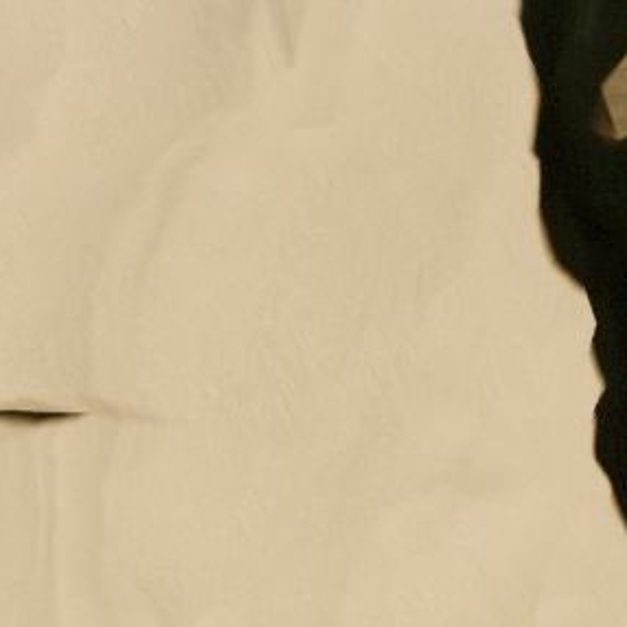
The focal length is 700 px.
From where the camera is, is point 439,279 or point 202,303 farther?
point 439,279

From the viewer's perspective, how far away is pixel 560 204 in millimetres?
6506

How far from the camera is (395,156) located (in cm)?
593

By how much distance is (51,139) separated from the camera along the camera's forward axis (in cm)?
613

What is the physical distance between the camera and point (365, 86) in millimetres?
6165

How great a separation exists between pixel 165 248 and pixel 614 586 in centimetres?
632

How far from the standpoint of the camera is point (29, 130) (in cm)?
614

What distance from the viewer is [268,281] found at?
17.9ft

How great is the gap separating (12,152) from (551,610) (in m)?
6.58

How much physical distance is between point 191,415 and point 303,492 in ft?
3.60

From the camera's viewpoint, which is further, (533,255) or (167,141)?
(533,255)

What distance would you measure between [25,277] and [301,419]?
256cm

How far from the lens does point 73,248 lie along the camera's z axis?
5831 millimetres

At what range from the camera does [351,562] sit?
19.0 feet

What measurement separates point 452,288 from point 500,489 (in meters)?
1.80

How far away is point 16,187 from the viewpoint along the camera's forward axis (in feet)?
19.7

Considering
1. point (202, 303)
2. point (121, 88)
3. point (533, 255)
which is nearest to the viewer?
point (202, 303)

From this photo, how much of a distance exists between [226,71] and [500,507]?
4.41 meters

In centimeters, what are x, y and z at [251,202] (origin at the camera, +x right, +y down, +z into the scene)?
(-47, -89, 553)

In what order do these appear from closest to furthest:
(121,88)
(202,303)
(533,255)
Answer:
(202,303) → (121,88) → (533,255)

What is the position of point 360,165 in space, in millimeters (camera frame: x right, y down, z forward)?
(410, -1249, 5725)

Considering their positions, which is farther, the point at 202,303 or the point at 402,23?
the point at 402,23

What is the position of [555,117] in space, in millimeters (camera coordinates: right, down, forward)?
(2244, -1818, 6123)
